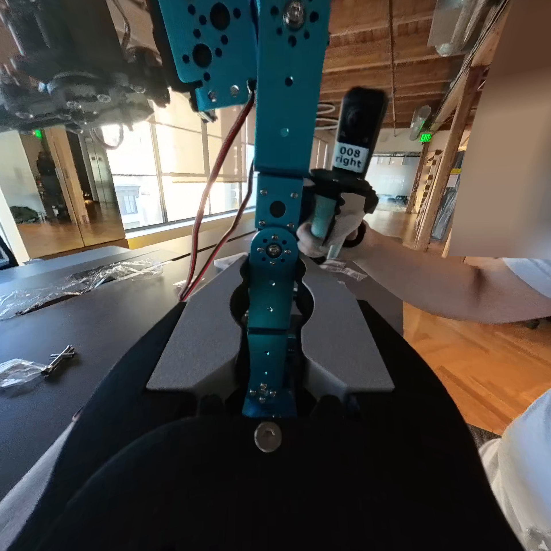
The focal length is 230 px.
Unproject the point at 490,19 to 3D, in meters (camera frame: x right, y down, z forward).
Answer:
(2.552, -3.044, 2.750)

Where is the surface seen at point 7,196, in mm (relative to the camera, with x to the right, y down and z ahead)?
(-2369, -696, 2042)

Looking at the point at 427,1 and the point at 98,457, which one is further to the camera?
the point at 427,1

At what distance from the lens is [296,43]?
83 mm

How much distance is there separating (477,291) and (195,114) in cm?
525.5

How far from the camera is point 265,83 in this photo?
8.7 cm

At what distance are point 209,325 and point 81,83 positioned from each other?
0.11 meters

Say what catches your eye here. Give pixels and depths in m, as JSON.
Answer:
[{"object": "blue metal robot-arm kit", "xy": [274, 298], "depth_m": 0.125}, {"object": "black table", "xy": [89, 328], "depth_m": 0.367}]

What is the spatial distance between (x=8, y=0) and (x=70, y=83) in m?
0.03

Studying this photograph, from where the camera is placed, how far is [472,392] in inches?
61.46

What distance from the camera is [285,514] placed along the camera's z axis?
0.132 ft

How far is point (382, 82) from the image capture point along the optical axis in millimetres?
4999

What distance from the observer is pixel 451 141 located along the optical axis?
151.98 inches

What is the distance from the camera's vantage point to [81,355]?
0.32 metres

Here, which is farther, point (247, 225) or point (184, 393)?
point (247, 225)

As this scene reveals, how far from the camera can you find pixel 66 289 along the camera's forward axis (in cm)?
46.7

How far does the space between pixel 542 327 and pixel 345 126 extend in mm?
3467

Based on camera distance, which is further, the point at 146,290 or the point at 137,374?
the point at 146,290
